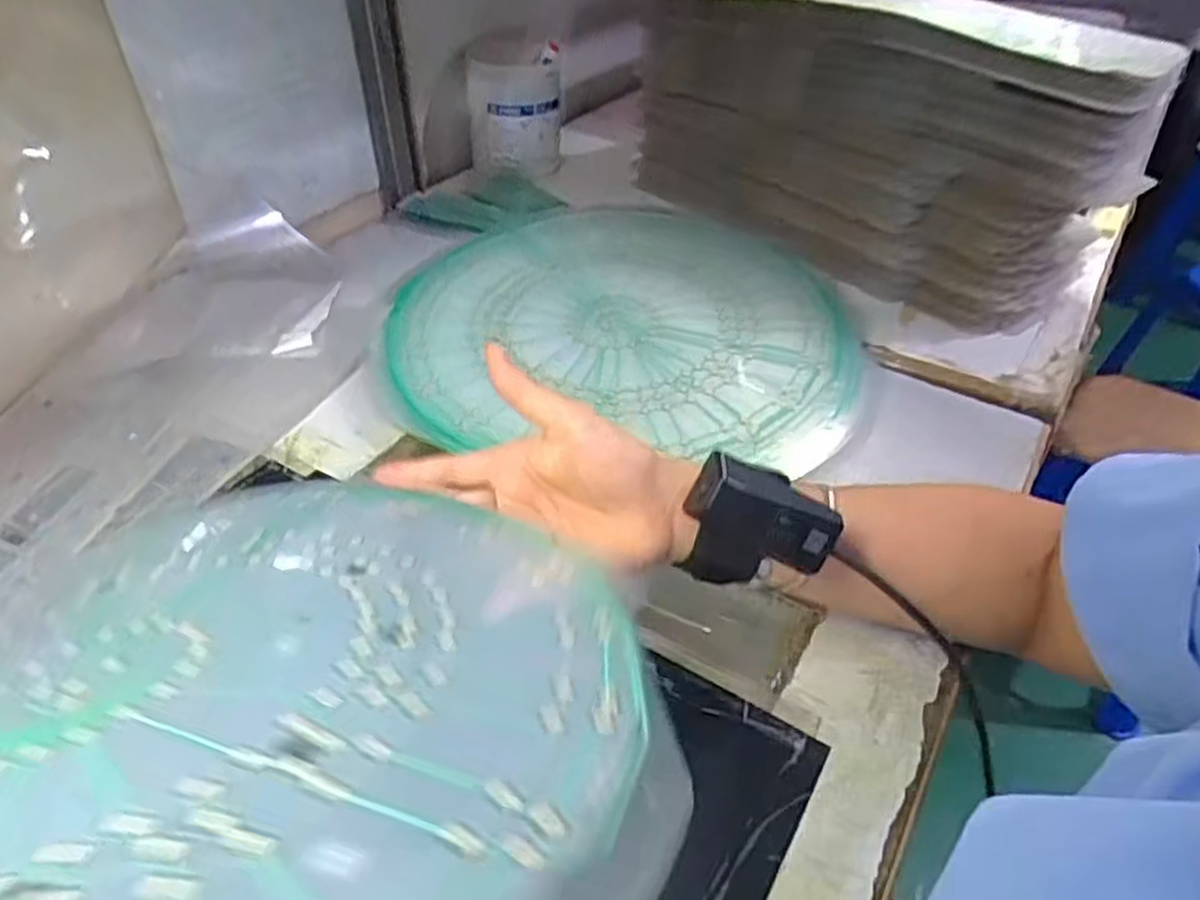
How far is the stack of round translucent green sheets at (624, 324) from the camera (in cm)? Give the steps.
Opposite edges: (385, 318), (863, 351)
Real span ~ 39.9 cm
Apparent span = sqrt((863 - 385)**2 + (351 - 318)**2) = 479 px
Focal length ~ 780 px
Depth = focal length * real span / apparent span = 780 * 39.9 / 479 = 65.0 cm
